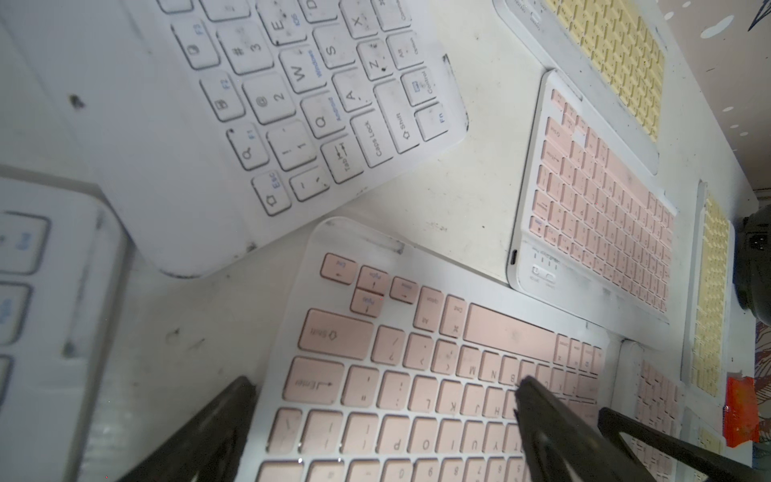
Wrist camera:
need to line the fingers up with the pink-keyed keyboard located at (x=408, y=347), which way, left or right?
Right.
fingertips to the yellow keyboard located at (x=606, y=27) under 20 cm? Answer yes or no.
No.
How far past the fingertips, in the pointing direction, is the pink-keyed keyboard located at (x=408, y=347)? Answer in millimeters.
29 mm.
